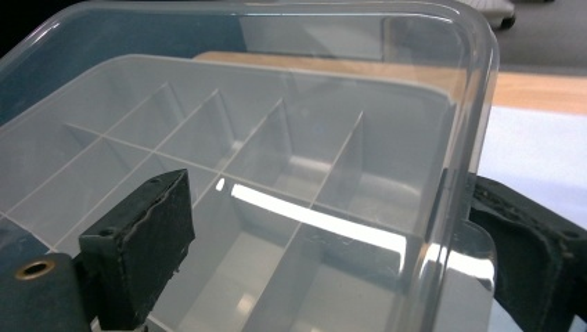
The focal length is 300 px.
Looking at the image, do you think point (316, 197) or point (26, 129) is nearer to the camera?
point (316, 197)

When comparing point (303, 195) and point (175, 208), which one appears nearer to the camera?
point (175, 208)

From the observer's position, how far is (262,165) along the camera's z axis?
0.703 feet

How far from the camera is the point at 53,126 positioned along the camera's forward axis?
254 mm

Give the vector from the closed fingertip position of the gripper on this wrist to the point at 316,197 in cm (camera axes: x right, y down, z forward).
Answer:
(0.3, 0.9, 3.9)

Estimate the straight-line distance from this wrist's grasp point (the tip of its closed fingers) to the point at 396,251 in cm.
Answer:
6.3

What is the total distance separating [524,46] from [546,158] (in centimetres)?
146.5

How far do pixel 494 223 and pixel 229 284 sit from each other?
0.520ft

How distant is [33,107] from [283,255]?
25.1 centimetres

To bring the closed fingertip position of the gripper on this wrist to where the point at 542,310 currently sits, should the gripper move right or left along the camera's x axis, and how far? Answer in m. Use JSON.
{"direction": "right", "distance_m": 0.040}

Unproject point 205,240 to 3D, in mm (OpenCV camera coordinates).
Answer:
(-52, 44, 180)

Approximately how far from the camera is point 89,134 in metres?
0.246

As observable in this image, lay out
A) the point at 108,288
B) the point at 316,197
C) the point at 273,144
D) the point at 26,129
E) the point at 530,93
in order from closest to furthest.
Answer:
1. the point at 108,288
2. the point at 316,197
3. the point at 273,144
4. the point at 26,129
5. the point at 530,93

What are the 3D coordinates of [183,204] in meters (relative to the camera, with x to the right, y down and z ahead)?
(-0.031, 0.011, 0.087)

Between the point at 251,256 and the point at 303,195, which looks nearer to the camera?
the point at 251,256

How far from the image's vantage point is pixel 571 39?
1264 mm

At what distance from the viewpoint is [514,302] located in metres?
0.063

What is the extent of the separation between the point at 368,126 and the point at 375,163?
3.0cm

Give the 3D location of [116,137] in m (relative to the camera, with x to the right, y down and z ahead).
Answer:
(-0.142, -0.023, 0.242)

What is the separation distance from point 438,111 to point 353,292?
111mm

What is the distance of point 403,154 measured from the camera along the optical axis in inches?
7.75

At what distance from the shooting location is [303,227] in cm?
14.6

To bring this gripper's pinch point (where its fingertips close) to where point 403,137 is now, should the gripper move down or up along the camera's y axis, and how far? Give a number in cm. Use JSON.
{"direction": "up", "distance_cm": 2.4}

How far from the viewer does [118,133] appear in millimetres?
242

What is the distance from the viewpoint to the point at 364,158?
0.701ft

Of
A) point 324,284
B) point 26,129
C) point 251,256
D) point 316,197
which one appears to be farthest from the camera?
point 26,129

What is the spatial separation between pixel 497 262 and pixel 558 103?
28.3 centimetres
